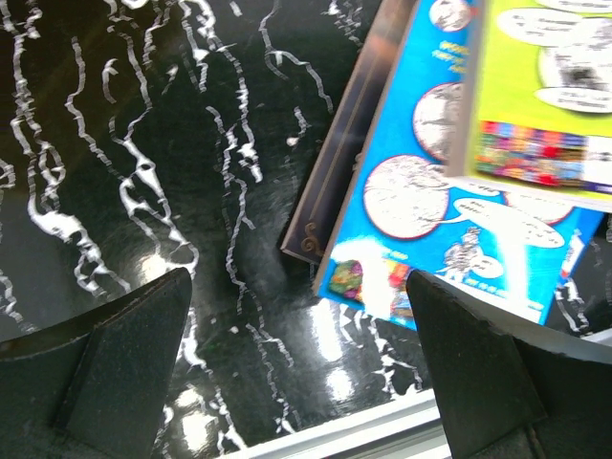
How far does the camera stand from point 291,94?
25.4 centimetres

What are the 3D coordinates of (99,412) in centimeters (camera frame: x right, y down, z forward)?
(-4.6, 4.0, 8.2)

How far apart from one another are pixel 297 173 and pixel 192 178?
7.0 cm

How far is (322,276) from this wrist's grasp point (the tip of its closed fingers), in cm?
5.0

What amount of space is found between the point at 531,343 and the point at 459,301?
0.101 ft

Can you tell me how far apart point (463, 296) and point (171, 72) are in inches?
8.83

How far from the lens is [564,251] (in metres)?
0.215

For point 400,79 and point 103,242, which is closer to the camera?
point 400,79

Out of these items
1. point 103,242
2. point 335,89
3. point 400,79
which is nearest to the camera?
point 400,79

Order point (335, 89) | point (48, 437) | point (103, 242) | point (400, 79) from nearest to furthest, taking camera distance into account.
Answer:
point (48, 437)
point (400, 79)
point (103, 242)
point (335, 89)

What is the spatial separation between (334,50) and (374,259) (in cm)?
15.4

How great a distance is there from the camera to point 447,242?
0.205 m

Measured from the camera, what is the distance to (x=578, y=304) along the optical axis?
29.0 cm

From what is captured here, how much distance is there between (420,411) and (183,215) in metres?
0.218

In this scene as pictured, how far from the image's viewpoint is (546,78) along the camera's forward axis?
7.36 inches

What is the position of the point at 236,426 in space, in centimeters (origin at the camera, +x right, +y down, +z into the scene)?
(-4.8, 13.0, 24.9)

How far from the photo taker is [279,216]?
253 mm

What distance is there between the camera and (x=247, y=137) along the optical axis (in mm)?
249

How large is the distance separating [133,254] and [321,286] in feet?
0.417

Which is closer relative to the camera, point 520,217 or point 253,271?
point 520,217

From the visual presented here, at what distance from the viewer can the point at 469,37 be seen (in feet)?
0.670

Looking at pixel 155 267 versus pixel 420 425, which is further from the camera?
pixel 420 425

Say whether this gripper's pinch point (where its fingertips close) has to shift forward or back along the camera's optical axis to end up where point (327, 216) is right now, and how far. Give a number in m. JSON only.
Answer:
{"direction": "forward", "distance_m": 0.082}

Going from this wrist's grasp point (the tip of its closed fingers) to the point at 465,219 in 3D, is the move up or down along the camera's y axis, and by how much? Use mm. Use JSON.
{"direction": "up", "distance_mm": 27}

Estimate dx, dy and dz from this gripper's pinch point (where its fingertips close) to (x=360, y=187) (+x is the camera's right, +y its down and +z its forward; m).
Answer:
(0.030, -0.043, 0.050)

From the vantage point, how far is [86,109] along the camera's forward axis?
233 mm

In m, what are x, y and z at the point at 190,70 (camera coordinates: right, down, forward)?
(-0.077, -0.107, 0.243)
